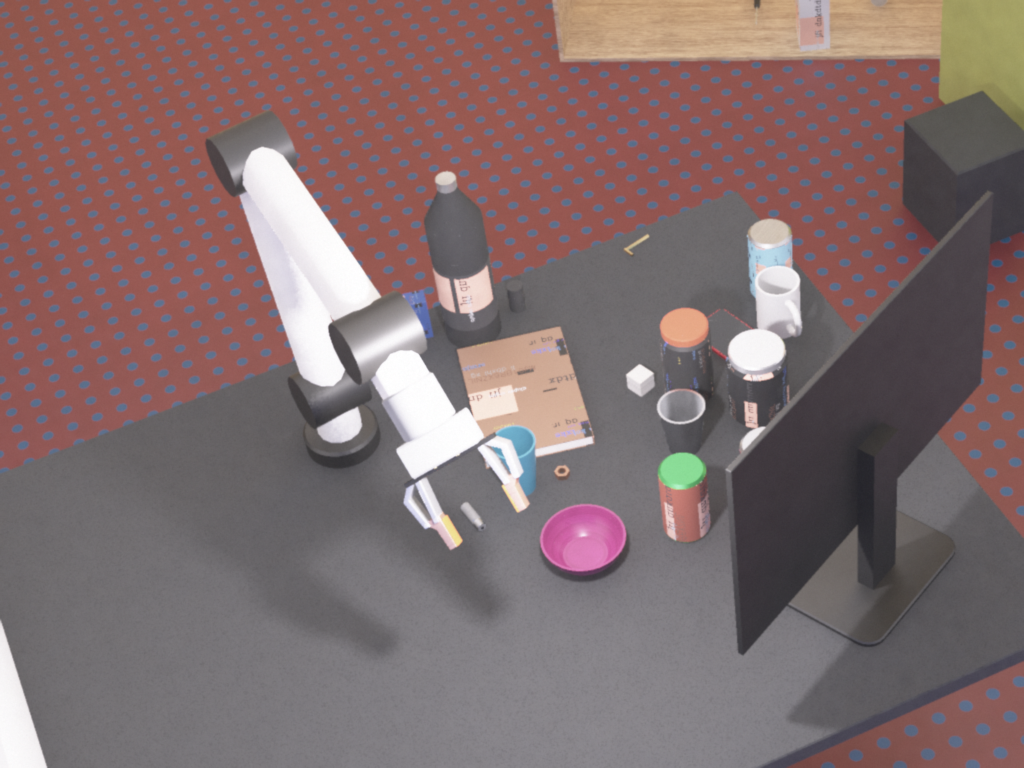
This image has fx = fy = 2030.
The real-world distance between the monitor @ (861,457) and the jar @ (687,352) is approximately 0.4 m.
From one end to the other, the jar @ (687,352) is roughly 0.1 m.
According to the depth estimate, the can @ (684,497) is 2.8 m from the camera.
